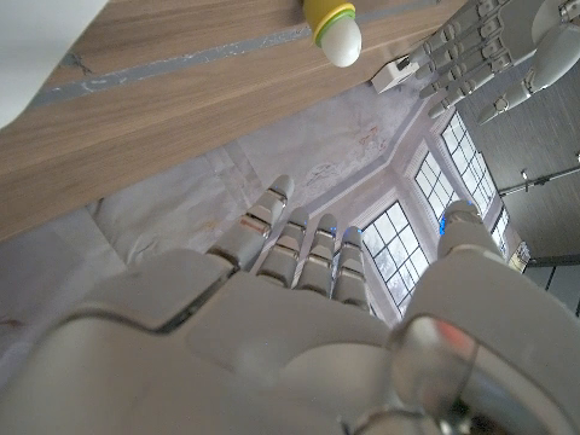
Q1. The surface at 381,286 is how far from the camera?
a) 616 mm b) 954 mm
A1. a

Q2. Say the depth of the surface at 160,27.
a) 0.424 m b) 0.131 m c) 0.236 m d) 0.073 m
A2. c

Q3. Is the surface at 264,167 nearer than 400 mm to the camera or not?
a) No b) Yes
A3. a

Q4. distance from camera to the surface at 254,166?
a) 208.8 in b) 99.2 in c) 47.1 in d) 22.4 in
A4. d

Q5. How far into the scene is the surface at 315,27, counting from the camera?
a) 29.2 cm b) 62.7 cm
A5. a

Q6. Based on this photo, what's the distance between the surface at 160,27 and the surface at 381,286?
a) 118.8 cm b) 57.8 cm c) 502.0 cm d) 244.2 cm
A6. b

